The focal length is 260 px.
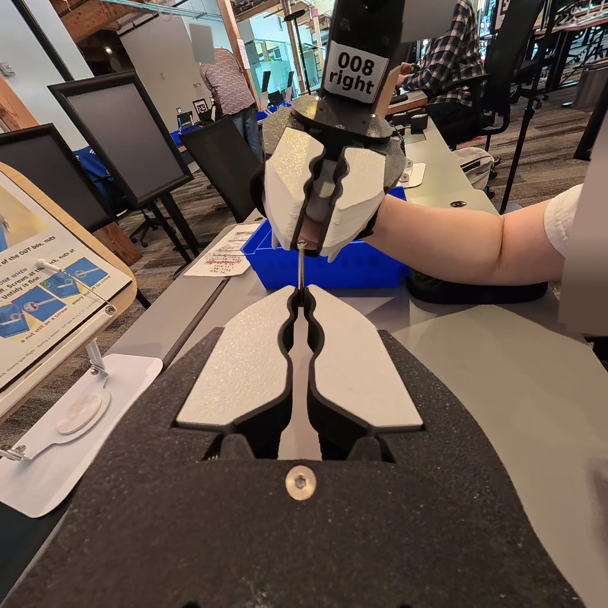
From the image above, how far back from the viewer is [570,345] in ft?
0.986

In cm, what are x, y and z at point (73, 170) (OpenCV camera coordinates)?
(-76.6, -44.5, 84.8)

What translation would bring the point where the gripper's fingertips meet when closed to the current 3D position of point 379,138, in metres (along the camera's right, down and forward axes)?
(0.051, -0.101, 0.023)

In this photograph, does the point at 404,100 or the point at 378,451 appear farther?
the point at 404,100

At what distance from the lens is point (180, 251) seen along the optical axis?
2.046 m

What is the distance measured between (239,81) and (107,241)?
230.2 cm

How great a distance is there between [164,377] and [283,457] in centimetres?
25.8

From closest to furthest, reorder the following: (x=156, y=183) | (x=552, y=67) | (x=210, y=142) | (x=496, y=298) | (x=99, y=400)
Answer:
1. (x=496, y=298)
2. (x=99, y=400)
3. (x=156, y=183)
4. (x=210, y=142)
5. (x=552, y=67)

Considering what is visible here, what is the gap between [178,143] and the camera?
224.8 centimetres

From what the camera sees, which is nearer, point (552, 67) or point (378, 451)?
point (378, 451)

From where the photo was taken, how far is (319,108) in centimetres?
17.6

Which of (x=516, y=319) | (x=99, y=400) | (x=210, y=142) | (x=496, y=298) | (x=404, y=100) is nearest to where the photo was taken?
(x=516, y=319)

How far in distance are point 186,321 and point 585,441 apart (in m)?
0.584

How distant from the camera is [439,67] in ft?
5.167

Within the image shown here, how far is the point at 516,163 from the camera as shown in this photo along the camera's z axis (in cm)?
152.6

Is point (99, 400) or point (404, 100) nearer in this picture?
point (99, 400)

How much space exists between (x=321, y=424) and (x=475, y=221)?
1.167 ft

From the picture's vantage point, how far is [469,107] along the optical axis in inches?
65.21

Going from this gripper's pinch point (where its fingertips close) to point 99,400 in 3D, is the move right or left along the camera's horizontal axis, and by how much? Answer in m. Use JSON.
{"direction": "left", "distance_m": 0.321}

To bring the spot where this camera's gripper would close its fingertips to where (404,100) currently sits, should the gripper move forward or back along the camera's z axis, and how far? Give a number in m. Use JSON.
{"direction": "forward", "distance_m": 1.423}

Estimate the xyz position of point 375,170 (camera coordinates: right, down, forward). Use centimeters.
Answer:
(4.1, -7.8, 14.8)

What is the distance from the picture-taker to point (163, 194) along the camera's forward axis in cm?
86.8

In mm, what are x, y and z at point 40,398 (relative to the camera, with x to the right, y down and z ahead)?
(-1606, 579, 1556)

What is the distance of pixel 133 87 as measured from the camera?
75.8 cm

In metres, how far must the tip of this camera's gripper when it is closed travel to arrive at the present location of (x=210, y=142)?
1.364

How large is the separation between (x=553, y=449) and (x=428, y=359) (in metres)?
0.133

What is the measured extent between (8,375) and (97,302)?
0.110 m
